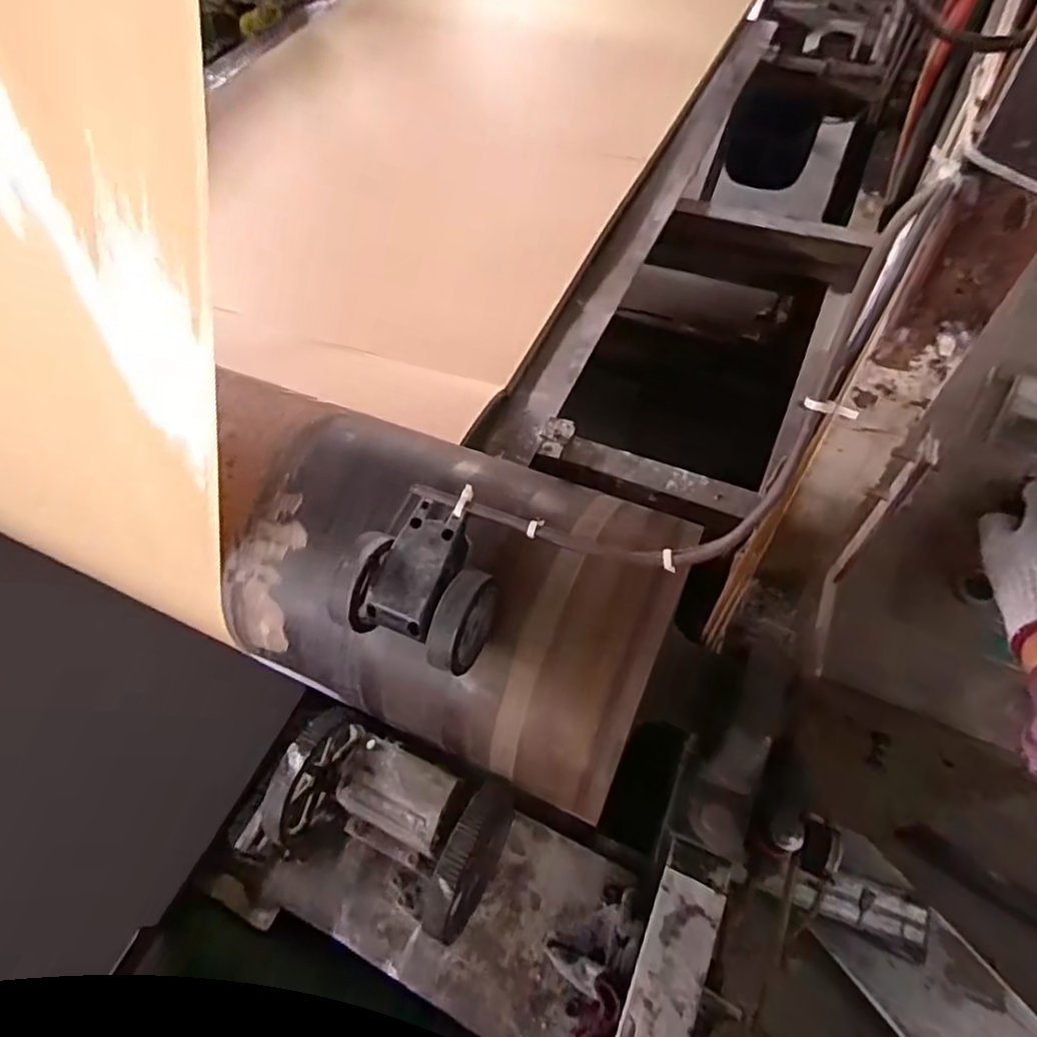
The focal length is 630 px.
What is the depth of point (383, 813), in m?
0.415
